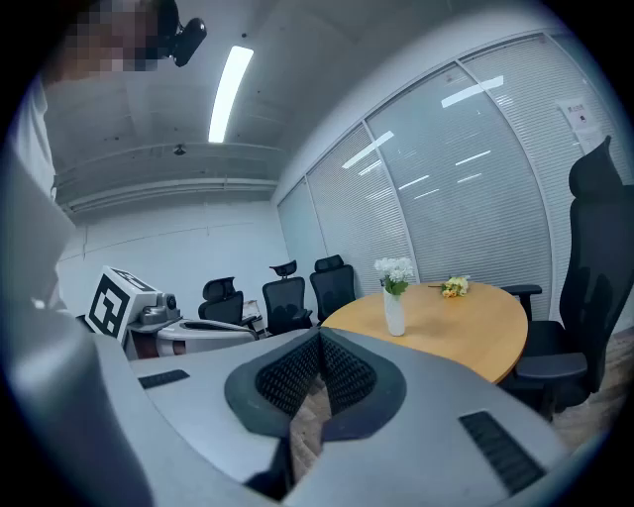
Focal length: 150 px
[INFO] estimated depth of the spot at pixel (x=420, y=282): 1150 mm
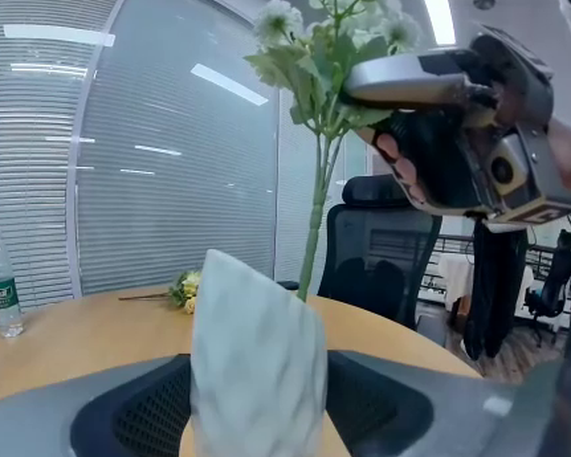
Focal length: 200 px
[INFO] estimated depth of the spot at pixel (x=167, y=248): 775 mm
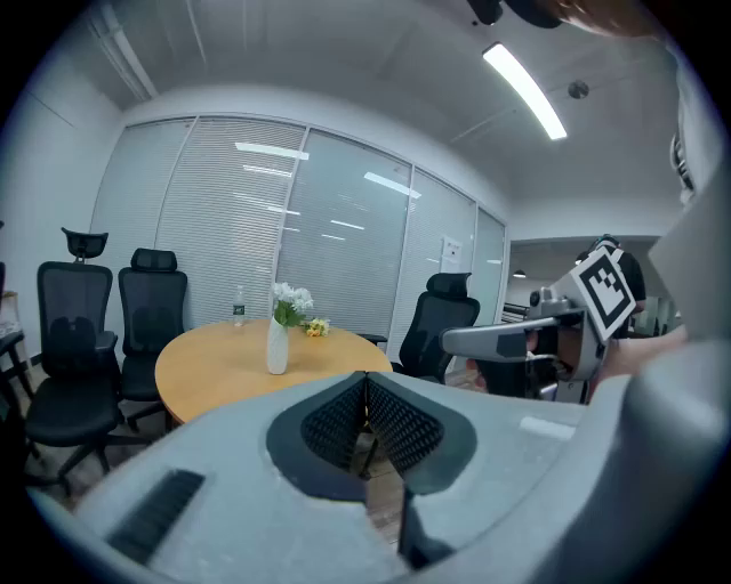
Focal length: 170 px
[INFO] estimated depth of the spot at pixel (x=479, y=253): 2158 mm
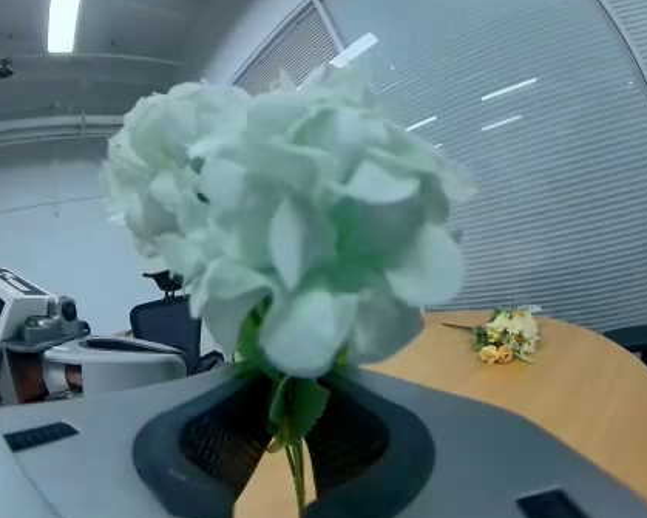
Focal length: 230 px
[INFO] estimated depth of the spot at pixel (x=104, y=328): 1650 mm
